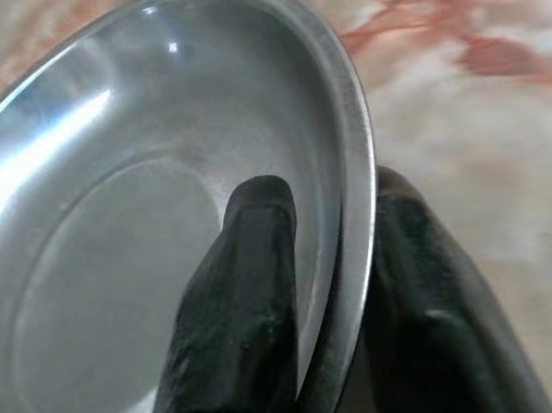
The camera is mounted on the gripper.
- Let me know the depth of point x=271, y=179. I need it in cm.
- 9.0 centimetres.
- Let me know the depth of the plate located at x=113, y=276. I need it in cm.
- 15.1 centimetres.
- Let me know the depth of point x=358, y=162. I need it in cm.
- 7.8 centimetres.
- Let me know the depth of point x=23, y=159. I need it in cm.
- 19.8 centimetres.
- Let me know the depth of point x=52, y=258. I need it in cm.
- 17.5 centimetres.
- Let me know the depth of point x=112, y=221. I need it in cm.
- 16.5 centimetres.
